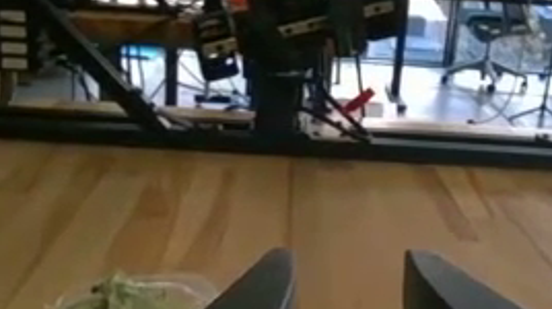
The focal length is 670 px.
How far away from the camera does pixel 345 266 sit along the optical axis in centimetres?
51.8

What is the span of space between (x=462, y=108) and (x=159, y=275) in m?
3.492

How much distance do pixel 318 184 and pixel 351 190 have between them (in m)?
0.034

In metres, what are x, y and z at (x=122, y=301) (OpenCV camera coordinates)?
(-0.077, 0.074, 0.338)

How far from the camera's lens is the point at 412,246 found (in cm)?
55.7

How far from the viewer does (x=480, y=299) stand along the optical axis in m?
0.085

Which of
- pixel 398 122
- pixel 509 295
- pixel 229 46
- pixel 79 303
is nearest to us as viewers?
pixel 79 303

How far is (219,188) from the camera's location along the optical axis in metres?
0.659

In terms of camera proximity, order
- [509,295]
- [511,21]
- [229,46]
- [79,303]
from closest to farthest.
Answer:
[79,303] → [509,295] → [229,46] → [511,21]

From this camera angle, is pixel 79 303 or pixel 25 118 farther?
pixel 25 118

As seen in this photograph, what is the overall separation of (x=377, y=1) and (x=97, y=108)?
399 millimetres

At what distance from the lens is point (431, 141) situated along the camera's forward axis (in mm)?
795

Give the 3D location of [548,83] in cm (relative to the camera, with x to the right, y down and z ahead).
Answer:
(170.0, -44.1, 412.8)

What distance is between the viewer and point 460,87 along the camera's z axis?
4245 millimetres

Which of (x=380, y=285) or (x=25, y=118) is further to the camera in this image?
(x=25, y=118)

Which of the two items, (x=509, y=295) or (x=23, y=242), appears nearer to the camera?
(x=509, y=295)

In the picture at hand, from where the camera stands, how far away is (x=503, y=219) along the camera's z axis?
0.622 m

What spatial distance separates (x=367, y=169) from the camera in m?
0.738

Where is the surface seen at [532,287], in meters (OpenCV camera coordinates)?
(0.195, 0.101, 0.499)

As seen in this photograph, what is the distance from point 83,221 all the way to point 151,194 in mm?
81

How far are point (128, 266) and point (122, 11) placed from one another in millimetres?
1337

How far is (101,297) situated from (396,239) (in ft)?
0.985

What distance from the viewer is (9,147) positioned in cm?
74.6
